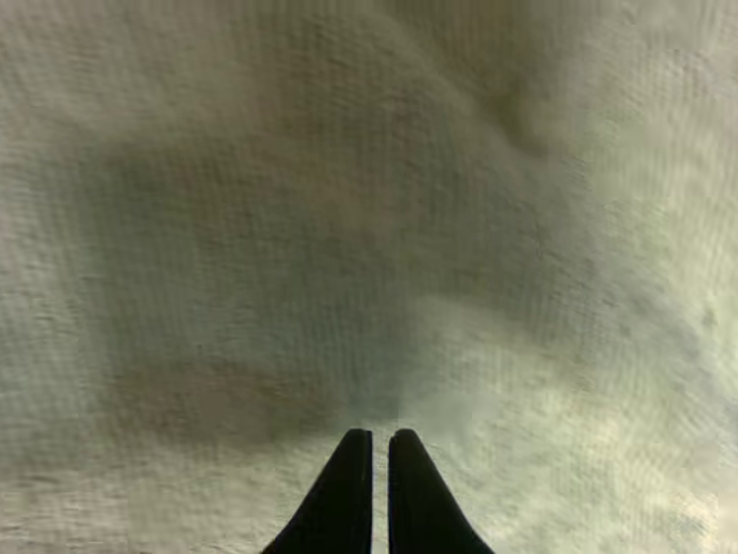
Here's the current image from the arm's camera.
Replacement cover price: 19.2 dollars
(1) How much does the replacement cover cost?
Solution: 19.2 dollars
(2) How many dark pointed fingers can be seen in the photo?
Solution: Two
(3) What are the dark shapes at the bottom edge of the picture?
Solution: They look like the two tips of the gripper's jaws.
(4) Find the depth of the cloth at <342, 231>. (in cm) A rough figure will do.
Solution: The cloth at <342, 231> sits about 10 cm away.
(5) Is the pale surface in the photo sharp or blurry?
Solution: Somewhat blurry
